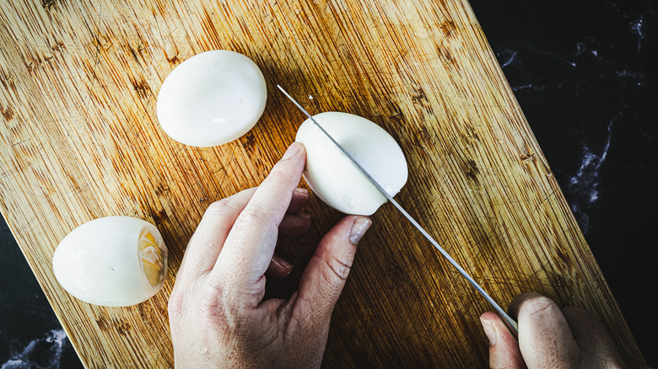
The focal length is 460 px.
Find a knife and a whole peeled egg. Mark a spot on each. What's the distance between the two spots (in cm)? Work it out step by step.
Knife: at (413, 222), depth: about 20.4 cm
Whole peeled egg: at (111, 261), depth: about 20.7 cm
Gap in the image plane: about 13.8 cm
Depth gap = 20.7 - 20.4 = 0.3 cm
Straight-line distance = sqrt(gap in the image plane^2 + depth gap^2) = sqrt(13.8^2 + 0.3^2) = 13.8 cm
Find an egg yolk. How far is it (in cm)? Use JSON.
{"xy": [151, 258], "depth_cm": 21.8}
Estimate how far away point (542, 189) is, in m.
0.238
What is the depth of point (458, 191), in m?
0.239
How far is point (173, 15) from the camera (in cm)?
23.3
